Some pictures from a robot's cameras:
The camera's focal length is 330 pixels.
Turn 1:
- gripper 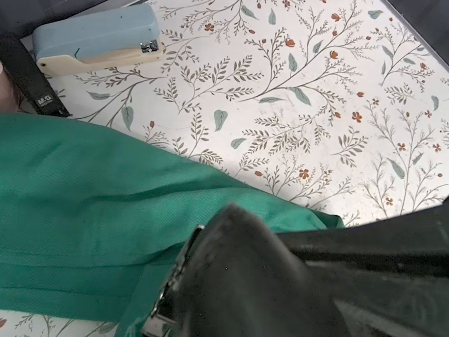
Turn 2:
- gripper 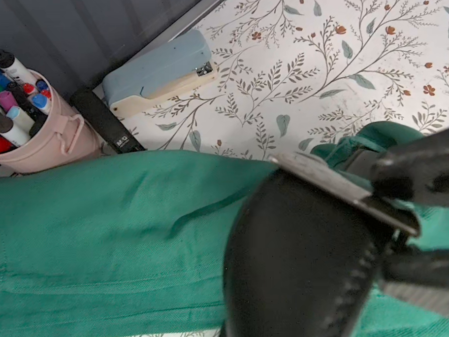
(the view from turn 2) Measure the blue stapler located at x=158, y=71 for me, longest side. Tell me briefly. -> Estimated 0.146 m.
